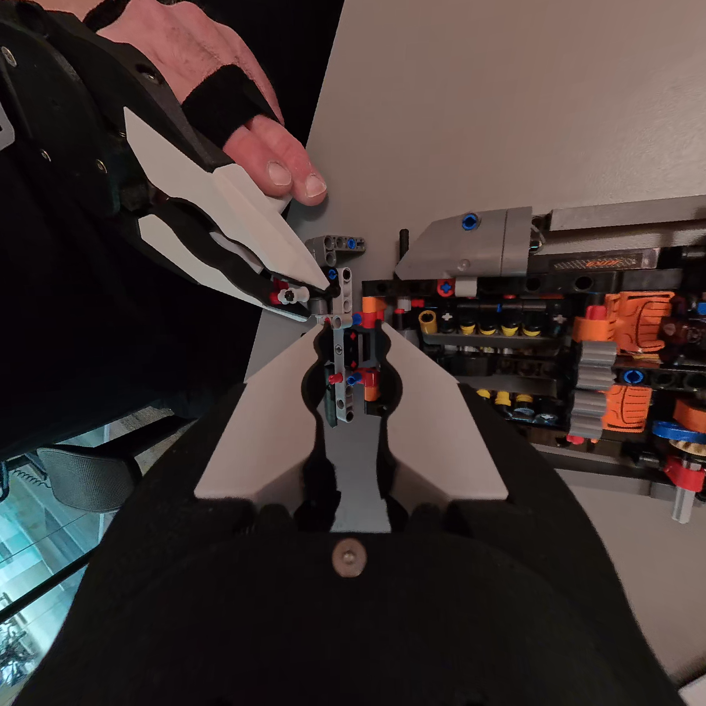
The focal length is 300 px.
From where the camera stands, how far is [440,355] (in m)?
0.14

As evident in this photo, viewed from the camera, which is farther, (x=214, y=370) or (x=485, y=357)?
(x=214, y=370)

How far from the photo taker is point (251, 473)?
6.7cm

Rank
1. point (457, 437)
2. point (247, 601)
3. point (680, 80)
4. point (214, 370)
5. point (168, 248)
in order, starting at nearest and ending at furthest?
point (247, 601) < point (457, 437) < point (680, 80) < point (168, 248) < point (214, 370)

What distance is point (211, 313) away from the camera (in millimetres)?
379

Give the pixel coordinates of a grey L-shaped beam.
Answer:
(332,244)

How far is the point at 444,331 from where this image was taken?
13.2cm

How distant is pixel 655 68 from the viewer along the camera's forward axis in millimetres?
108

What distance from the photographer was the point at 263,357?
0.22m

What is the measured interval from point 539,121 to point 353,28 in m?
0.10

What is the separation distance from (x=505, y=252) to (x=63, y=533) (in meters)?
3.48

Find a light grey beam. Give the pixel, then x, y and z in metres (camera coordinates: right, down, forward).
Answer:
[339,355], at (-0.007, 0.001, 0.155)

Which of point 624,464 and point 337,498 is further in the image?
point 337,498

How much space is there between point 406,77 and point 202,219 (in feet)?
0.41

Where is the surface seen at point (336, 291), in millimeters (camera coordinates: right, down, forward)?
(-8, -31, 150)

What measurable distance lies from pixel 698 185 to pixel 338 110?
0.527 feet

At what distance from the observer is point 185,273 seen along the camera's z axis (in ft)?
0.55

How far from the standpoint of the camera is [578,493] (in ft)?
0.49

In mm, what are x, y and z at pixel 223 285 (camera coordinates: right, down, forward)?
(-69, -36, 159)
